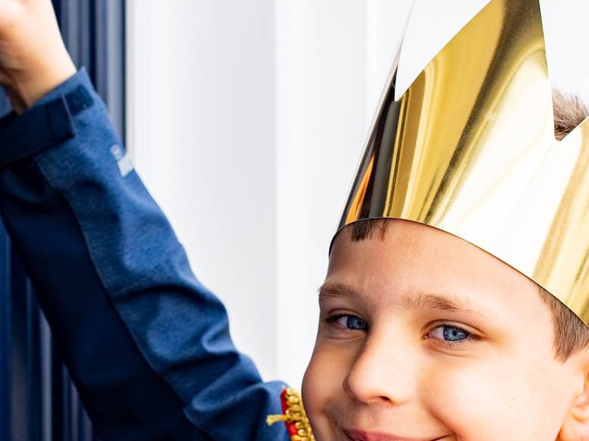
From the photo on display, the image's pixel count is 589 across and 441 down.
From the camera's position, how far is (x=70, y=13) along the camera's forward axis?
1294 millimetres

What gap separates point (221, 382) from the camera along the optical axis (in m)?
1.11

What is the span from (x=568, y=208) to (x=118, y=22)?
679 mm

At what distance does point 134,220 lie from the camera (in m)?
1.09

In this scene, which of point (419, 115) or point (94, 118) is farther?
point (94, 118)

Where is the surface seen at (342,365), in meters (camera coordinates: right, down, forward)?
(0.03, 0.10, 0.86)

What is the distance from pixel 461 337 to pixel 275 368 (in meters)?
0.58

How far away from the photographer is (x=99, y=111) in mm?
1081

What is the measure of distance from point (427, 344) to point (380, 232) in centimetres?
9

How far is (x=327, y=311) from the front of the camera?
89 centimetres

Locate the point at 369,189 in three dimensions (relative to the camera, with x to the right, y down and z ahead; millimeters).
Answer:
(55, -23, 886)

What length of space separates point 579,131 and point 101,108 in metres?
0.44

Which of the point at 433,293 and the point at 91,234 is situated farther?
the point at 91,234

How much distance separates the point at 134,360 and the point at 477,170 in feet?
1.33

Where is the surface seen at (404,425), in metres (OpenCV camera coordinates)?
(0.08, 0.14, 0.83)

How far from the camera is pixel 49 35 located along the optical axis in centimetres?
108

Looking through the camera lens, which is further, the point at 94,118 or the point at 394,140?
the point at 94,118

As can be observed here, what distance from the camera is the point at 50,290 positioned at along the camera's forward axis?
3.63 feet

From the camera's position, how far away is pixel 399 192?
86 centimetres

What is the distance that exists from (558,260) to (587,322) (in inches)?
2.3

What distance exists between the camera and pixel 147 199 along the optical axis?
1.12 metres
